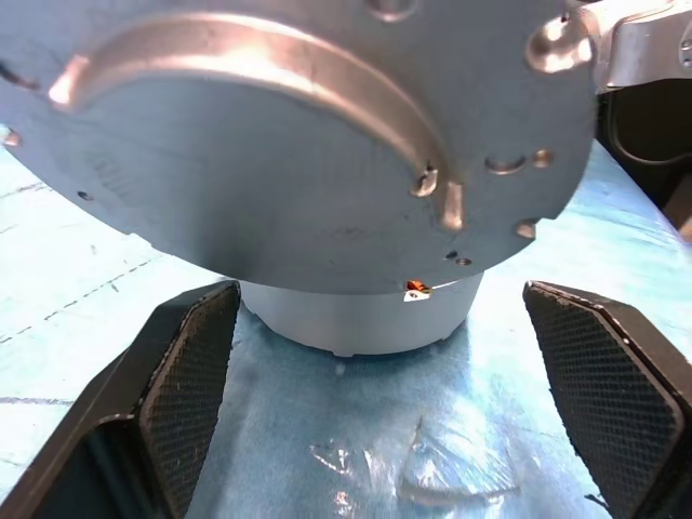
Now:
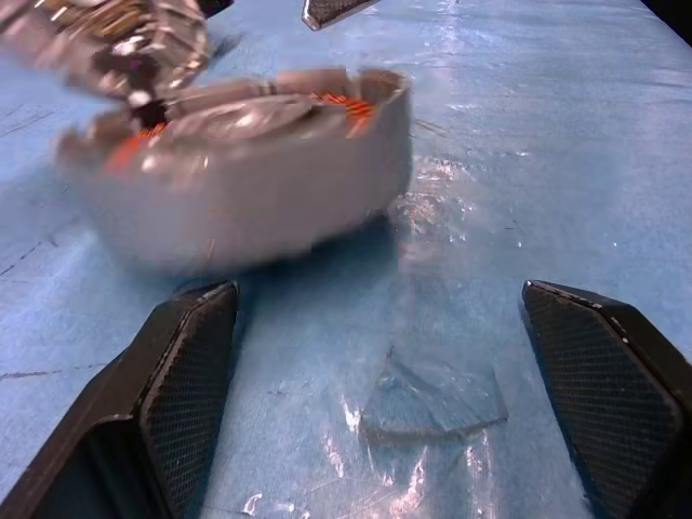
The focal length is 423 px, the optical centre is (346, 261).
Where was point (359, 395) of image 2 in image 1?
[395, 457]
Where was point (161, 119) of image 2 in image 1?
hidden
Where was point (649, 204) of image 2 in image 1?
hidden
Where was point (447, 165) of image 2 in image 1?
hidden
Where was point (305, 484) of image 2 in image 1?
out of view
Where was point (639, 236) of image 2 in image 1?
hidden
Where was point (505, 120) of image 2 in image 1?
hidden
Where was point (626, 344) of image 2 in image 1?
on the gripper
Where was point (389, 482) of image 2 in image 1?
out of view
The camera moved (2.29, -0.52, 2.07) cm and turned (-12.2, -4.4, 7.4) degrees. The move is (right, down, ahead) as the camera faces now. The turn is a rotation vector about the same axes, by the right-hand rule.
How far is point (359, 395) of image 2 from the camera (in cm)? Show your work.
In image 1: (395, 457)
Lens distortion: small
With the camera's turn undone = (395, 457) rotated by (12.2, 4.4, -7.4) degrees = (442, 349)
Parallax in x = 442 - 359 = 83 px
Pixels from centre = 442 - 346 = 96 px
Depth = (focal length * move right - pixels from centre * move ahead) / parallax = (423 * 2.29 - 96 * 2.07) / 83 = (968.67 - 198.72) / 83 = 769.95 / 83 = 9.3 cm
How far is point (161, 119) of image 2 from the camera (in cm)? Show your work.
In image 1: hidden, so can't triangulate
Estimated depth ~ 12.4 cm
